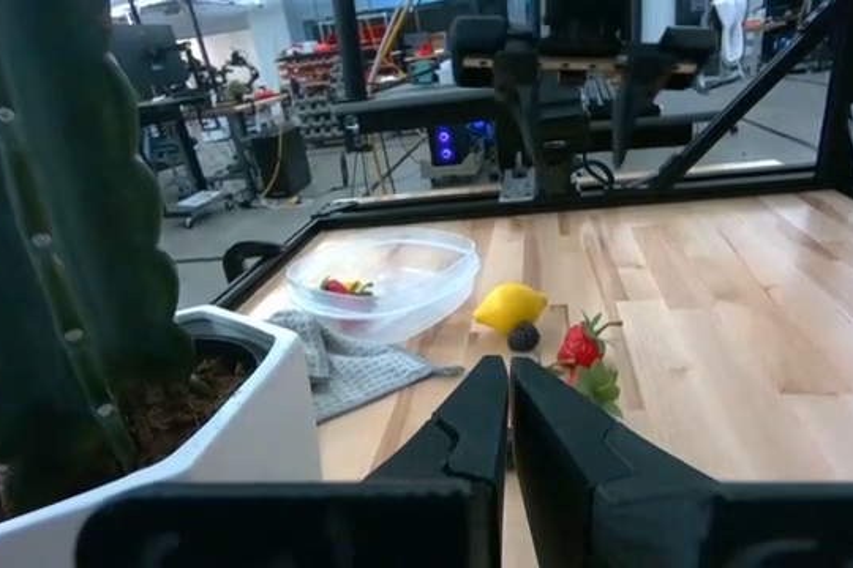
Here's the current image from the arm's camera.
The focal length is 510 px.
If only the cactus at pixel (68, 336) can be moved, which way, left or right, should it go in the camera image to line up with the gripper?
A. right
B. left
A

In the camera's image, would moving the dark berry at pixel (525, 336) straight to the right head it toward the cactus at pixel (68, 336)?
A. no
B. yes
A

